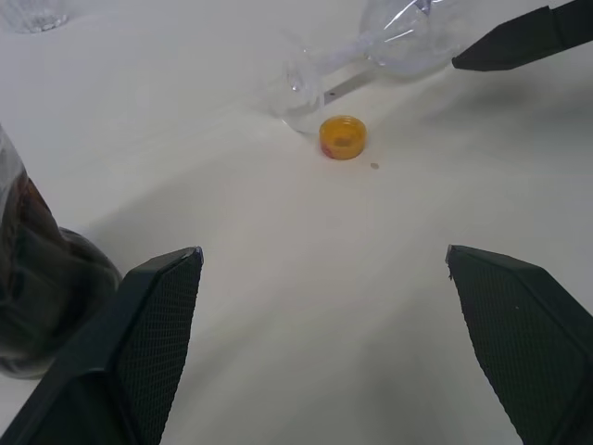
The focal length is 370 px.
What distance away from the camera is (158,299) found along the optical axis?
0.237ft

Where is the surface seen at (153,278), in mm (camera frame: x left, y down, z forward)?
(29, 11, 74)

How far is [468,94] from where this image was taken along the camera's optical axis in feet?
0.853

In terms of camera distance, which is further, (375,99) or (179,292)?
(375,99)

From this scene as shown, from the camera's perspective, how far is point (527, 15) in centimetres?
19.4

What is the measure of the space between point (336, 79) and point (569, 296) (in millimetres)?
250

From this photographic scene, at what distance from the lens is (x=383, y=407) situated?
11.8 cm

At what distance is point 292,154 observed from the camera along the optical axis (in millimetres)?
233

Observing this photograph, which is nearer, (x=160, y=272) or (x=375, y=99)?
(x=160, y=272)

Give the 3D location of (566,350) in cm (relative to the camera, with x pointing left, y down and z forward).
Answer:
(-4.5, 2.1, 6.0)

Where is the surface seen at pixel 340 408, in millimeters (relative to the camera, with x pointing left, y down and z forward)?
(-15, 63, 123)

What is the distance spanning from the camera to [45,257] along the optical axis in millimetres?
121

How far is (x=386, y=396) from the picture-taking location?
0.120 m

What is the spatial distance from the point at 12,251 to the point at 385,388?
0.409 ft

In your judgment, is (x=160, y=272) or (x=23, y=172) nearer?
(x=160, y=272)

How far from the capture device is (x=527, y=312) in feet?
0.227

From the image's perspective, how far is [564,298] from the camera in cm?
6.7

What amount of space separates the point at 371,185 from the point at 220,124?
0.382ft

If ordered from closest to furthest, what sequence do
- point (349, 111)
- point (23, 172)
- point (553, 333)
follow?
point (553, 333)
point (23, 172)
point (349, 111)

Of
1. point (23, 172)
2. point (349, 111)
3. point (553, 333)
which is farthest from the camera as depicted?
point (349, 111)

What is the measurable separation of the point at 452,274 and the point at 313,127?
0.172m

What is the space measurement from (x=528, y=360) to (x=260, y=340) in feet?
0.310
